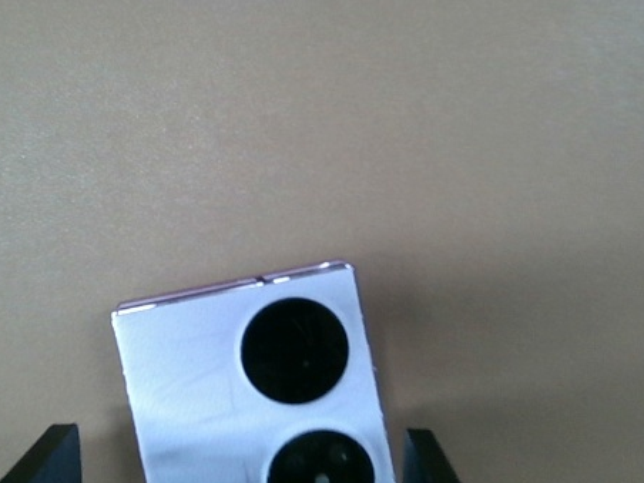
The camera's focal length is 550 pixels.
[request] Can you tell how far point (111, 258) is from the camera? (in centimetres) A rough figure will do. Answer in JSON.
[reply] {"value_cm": 18}
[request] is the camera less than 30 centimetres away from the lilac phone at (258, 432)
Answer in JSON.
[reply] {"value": true}
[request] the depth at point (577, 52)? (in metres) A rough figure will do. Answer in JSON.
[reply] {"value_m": 0.19}
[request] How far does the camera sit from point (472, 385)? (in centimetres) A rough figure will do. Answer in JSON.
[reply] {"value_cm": 19}
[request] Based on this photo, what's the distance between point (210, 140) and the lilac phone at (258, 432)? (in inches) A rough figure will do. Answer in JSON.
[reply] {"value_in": 4}
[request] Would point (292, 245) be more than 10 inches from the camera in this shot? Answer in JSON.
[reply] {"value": false}
